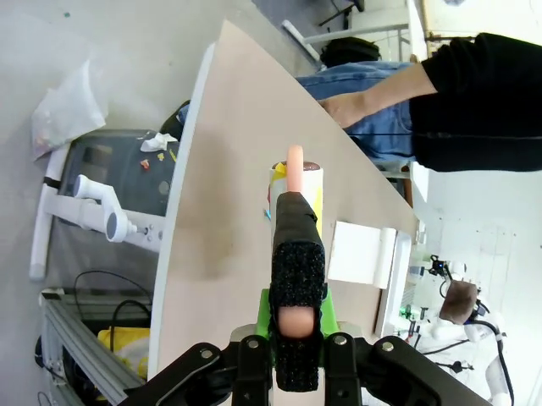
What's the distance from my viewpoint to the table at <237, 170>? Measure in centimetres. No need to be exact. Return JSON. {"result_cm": 31}
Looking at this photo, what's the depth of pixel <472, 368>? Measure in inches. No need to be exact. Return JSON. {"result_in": 77}
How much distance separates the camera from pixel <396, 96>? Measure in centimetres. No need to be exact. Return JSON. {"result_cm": 61}
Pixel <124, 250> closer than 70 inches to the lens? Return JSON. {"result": true}
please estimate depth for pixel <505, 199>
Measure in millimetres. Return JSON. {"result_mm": 2980}
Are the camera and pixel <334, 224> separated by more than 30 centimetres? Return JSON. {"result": true}
